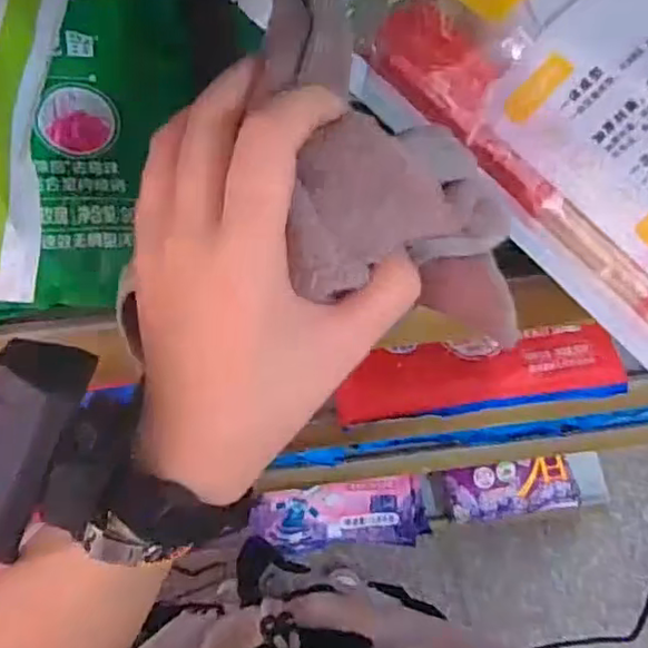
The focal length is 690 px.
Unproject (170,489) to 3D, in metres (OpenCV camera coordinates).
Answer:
(-0.052, 0.056, 0.234)

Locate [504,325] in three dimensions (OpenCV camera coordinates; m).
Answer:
(0.068, 0.001, 0.268)

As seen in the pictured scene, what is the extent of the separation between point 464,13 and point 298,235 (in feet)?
0.445

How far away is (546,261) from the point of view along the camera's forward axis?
290mm

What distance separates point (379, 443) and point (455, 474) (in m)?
0.478

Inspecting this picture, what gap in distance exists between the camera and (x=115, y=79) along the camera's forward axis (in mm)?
327

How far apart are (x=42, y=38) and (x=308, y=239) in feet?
0.516

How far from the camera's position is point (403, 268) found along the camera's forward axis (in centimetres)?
23.0

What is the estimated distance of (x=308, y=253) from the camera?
0.681 ft

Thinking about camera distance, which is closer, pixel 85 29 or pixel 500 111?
pixel 500 111

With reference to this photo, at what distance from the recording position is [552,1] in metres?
0.270

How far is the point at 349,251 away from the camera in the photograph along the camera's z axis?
0.693 ft

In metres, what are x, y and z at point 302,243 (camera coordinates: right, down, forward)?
(-0.007, -0.024, 0.206)

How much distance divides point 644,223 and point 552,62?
0.234 ft

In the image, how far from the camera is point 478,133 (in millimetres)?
282

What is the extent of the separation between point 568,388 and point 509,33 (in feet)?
1.327

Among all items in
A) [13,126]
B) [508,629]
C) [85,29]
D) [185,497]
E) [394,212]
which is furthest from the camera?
[508,629]

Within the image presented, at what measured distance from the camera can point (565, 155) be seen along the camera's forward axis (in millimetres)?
278

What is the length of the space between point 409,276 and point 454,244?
24 millimetres

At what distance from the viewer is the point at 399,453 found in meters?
0.882

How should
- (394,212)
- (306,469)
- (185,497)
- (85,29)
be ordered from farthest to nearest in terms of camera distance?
1. (306,469)
2. (85,29)
3. (185,497)
4. (394,212)

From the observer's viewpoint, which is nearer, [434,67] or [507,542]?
[434,67]

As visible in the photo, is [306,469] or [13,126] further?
[306,469]
